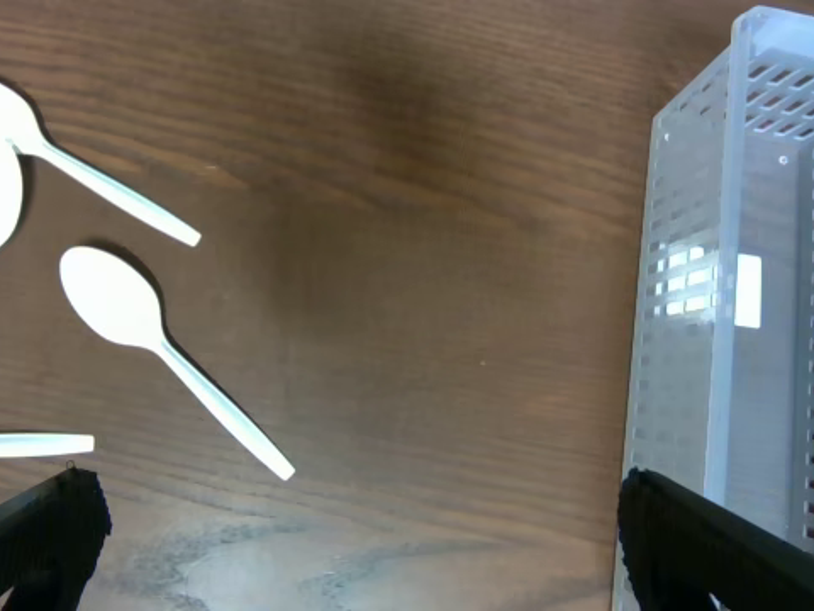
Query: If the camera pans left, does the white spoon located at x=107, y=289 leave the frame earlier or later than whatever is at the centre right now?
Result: later
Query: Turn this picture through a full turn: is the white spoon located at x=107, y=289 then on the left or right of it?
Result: left
